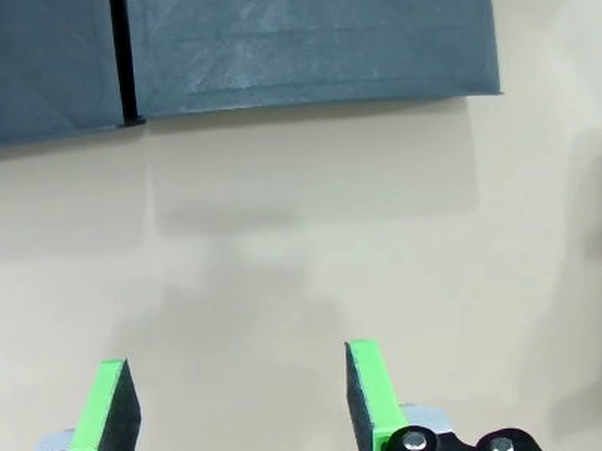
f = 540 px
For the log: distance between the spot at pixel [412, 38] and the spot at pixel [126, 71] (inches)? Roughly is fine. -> 6 in.
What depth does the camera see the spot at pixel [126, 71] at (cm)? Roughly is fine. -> 29 cm.
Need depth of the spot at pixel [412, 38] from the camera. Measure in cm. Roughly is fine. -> 30 cm.
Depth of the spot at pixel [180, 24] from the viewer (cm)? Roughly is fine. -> 28 cm.
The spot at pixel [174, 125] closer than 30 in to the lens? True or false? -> True.
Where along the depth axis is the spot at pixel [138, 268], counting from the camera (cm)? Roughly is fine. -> 34 cm.
